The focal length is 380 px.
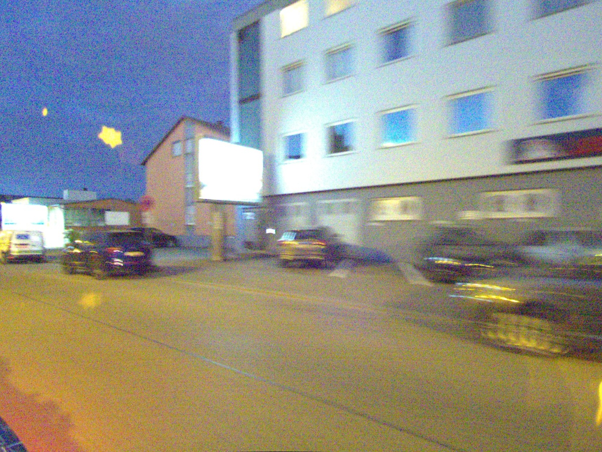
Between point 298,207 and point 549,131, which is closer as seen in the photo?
point 549,131

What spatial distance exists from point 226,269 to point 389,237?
674cm

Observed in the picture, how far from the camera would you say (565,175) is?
12090mm

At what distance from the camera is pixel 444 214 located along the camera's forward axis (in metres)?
14.3

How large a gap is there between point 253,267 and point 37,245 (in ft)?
43.7

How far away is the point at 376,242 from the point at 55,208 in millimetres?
37857

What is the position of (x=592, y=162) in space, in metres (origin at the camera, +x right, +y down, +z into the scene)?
(8.68, -1.84, 11.65)

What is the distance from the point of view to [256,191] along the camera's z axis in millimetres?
18463

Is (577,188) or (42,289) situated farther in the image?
(577,188)

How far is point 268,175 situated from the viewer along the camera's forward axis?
771 inches

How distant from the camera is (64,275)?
13.2m

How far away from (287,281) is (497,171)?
8.30 metres

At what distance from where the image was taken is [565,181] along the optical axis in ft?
39.7

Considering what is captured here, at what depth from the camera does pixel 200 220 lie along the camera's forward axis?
2982 centimetres

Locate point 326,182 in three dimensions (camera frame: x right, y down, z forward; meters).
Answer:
(1.17, -1.93, 17.31)

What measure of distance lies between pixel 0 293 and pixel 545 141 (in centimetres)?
1576

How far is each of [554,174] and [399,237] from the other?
18.0 feet

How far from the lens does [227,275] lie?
40.1 ft

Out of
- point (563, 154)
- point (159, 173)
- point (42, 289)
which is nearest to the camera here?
point (42, 289)

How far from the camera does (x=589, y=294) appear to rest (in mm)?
4527

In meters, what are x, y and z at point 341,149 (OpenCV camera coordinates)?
(1.88, -3.50, 17.78)

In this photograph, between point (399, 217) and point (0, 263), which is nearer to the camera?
point (399, 217)

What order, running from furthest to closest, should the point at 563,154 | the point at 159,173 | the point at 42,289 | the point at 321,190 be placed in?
the point at 159,173, the point at 321,190, the point at 563,154, the point at 42,289
